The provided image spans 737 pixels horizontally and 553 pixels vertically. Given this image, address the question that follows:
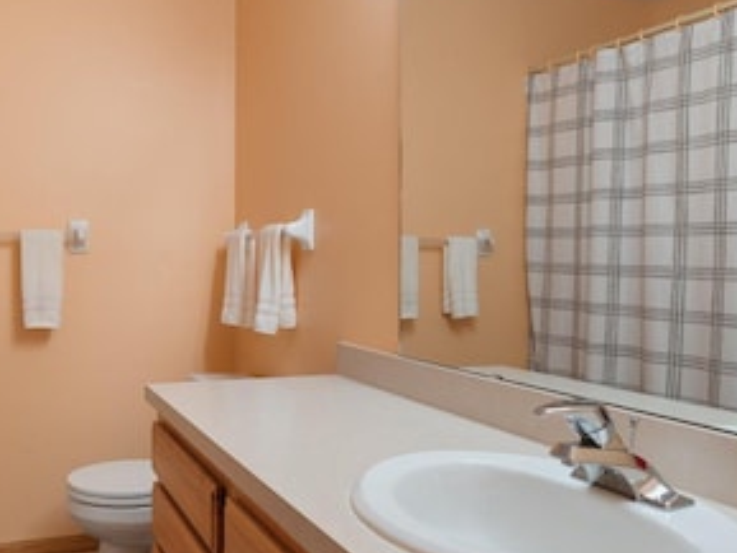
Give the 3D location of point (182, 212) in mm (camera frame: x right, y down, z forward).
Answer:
(-756, -255, 2554)

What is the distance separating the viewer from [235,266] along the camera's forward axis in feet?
7.66

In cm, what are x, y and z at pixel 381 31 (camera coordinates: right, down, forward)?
(1, -64, 175)

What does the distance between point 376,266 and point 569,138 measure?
63cm

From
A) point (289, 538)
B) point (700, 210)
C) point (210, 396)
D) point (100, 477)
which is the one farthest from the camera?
point (100, 477)

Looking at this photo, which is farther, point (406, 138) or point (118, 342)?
point (118, 342)

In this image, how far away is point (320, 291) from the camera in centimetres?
204

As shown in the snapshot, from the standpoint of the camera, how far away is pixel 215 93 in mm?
2620

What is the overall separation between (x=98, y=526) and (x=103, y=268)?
0.97 m

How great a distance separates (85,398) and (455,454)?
179cm

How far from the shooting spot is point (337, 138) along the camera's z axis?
1.96m

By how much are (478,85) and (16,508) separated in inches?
83.7

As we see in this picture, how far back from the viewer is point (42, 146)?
2.28 metres

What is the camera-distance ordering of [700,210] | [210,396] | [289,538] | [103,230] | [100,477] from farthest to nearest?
[103,230], [100,477], [210,396], [700,210], [289,538]

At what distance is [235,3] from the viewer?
265 cm

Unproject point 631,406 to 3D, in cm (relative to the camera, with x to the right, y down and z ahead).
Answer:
(39, 20, 116)

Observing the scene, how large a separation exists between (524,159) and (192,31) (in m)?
1.71

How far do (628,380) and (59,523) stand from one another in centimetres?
209

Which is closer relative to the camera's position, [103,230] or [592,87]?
[592,87]

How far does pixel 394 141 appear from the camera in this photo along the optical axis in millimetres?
1716

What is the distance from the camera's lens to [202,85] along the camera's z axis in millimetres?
2591

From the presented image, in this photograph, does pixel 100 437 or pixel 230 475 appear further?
pixel 100 437

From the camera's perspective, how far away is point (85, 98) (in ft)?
7.71
